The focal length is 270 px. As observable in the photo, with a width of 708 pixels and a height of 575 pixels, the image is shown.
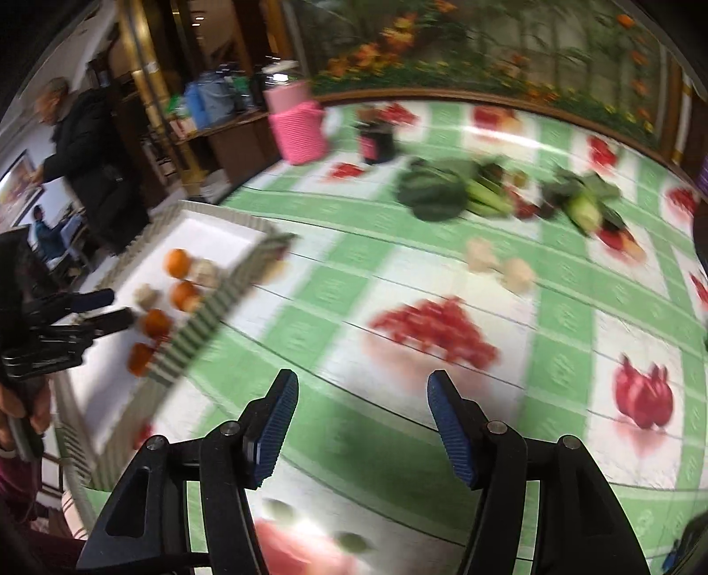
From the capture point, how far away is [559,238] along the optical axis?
0.739ft

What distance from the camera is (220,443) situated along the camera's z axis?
0.213 feet

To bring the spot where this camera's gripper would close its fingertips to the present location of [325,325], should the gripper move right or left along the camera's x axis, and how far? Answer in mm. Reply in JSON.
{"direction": "left", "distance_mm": 28}

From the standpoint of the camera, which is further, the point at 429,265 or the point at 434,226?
the point at 434,226

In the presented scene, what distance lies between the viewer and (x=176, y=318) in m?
0.231

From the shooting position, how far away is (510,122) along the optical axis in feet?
1.050

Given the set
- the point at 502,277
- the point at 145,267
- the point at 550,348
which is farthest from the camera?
the point at 145,267

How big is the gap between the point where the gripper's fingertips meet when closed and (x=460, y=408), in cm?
5.5

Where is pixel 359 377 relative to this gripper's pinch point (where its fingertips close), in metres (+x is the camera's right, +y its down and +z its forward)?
(-0.002, 0.012, 0.048)

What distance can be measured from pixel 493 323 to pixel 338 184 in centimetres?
27.0

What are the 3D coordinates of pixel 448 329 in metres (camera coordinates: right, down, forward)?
(0.062, 0.018, 0.187)

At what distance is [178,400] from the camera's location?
0.181 m

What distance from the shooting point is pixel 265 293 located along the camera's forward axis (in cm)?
23.8

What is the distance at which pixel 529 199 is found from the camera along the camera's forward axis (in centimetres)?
27.1

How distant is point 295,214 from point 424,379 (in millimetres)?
245

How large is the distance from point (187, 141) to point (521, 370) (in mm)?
2183

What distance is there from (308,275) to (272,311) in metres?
0.047

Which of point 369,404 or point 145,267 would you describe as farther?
point 145,267

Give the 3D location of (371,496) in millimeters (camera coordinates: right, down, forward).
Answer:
(6, 111, 128)

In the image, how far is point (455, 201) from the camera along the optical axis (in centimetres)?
25.2

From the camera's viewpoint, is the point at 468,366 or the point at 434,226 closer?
the point at 468,366

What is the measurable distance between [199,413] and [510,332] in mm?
243

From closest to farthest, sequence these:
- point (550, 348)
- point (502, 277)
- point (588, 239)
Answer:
point (550, 348), point (502, 277), point (588, 239)

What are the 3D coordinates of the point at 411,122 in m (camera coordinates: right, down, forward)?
(0.091, -0.333, 0.411)

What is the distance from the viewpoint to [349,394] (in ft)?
0.560

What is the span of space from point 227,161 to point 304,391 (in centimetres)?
169.6

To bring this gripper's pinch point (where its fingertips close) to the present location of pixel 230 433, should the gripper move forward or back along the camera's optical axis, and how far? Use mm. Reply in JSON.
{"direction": "back", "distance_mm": 59}
